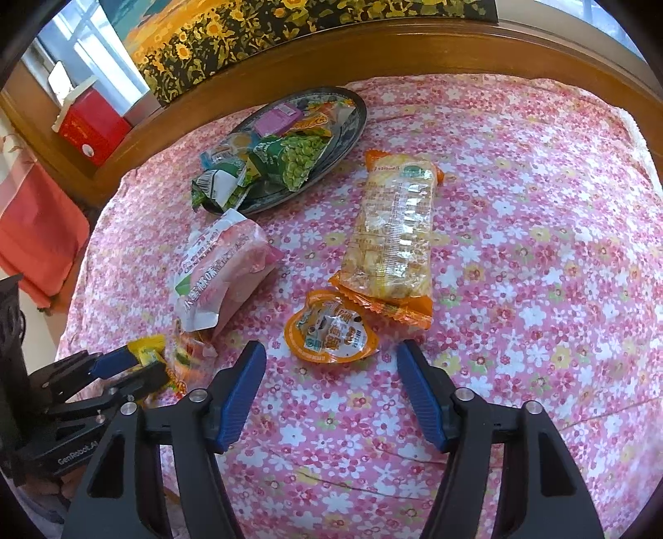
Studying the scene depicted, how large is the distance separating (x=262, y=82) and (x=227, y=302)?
258mm

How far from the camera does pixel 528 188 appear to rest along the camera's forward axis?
0.12 meters

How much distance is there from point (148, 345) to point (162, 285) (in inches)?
2.37

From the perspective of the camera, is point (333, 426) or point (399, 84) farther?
point (399, 84)

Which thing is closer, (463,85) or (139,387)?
(139,387)

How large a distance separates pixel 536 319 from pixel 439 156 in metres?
0.13

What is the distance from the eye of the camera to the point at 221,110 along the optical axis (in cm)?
25.9

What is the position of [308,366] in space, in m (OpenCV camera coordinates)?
(-0.012, 0.046, 0.127)

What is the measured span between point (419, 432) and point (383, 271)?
7.7cm

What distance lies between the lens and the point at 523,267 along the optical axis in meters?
0.10

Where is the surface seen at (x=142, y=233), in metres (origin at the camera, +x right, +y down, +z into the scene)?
(-0.236, -0.055, 0.250)

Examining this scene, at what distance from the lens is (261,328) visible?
0.14m

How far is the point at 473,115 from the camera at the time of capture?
0.16 metres

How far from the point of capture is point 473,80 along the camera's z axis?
0.16 metres

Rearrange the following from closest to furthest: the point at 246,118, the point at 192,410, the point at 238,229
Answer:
the point at 192,410 < the point at 238,229 < the point at 246,118

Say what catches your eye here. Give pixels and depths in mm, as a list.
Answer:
- long cracker pack (391, 236): 119 mm
- orange jelly cup (331, 332): 116 mm

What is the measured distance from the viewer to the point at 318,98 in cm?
22.3

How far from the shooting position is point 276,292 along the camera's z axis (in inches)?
5.80
